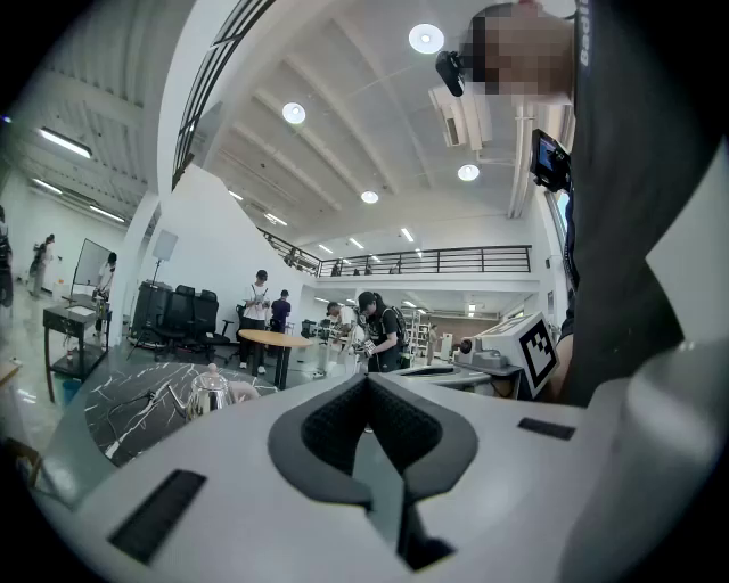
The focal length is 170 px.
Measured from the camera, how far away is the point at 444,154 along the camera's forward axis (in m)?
3.90

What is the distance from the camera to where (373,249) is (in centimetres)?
871.9

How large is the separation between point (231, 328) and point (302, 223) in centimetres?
692.3

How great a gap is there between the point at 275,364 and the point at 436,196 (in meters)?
6.87

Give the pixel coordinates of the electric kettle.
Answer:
[211, 393]

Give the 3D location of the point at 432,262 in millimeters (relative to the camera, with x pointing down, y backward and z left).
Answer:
(-860, -5042, -2074)

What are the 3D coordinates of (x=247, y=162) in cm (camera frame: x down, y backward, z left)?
(-493.7, -493.1, 449.0)

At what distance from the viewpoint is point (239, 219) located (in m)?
3.44

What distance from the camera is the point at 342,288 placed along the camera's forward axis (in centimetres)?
614.4

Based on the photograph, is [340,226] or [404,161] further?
[340,226]

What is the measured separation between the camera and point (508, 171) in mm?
3494

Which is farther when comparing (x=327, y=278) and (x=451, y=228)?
(x=327, y=278)

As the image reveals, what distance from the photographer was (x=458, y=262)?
4.79 meters

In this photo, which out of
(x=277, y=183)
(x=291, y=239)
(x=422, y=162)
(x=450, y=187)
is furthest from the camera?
(x=291, y=239)

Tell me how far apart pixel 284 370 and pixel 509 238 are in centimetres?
636.3

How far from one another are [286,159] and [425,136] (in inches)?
182.32

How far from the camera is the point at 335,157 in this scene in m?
4.87

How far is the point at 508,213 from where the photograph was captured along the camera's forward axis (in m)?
4.05
